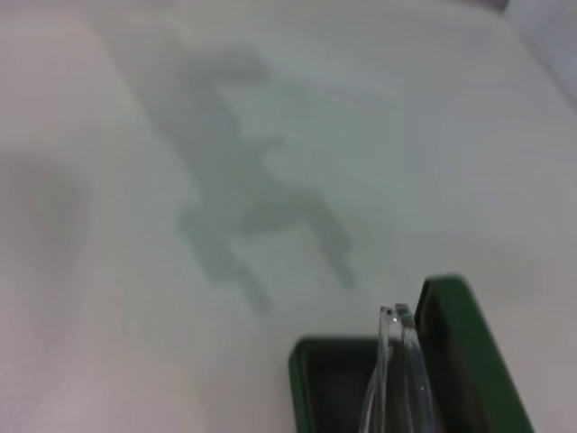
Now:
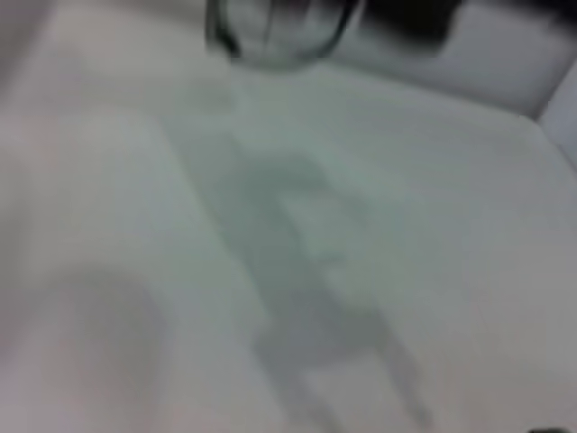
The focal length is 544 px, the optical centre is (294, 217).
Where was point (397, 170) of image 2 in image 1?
[349, 56]
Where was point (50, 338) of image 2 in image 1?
out of view
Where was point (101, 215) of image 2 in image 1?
[19, 98]
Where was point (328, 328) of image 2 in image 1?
[260, 209]
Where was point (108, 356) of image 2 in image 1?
[23, 234]
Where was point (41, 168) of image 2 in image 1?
out of view
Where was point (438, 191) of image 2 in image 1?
[391, 76]
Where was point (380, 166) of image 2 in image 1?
[332, 51]
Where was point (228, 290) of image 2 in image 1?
[156, 172]
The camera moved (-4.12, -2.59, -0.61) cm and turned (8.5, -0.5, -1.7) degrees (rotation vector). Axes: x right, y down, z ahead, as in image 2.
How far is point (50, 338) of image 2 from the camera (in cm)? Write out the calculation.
Match in image 1: out of view, so can't triangulate
Estimated depth ≈ 28.5 cm
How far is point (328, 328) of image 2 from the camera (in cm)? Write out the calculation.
Match in image 1: (260, 209)
Lens distortion: small
Without the rotation = (260, 209) rotated by (-8.5, 0.5, 1.7) degrees = (264, 289)
Parallax in x = 264 − 328 = -64 px
Pixels from centre = 264 − 294 = -30 px
Depth = (focal length × move right − pixels from centre × move ahead) / parallax = (544 × (-4.12) − (-30) × (-0.61)) / (-64) = (-2241.28 − 18.3) / (-64) = -2259.58 / (-64) = 35.3 cm
